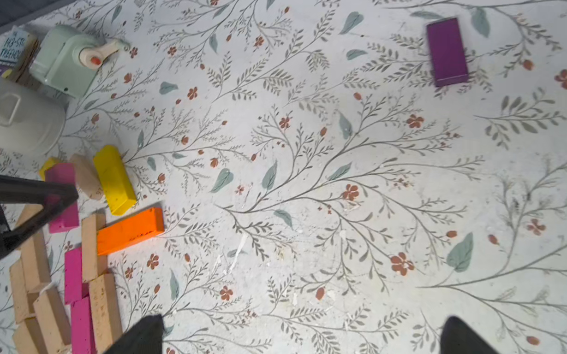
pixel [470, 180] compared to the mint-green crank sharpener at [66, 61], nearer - Pixel [470, 180]
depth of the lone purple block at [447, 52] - 11.1 in
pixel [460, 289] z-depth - 10.1 in
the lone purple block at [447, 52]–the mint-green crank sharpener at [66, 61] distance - 19.7 in
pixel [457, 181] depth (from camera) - 10.7 in
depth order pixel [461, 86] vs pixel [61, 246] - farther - Pixel [61, 246]
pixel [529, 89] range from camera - 10.3 in
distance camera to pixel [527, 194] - 9.8 in
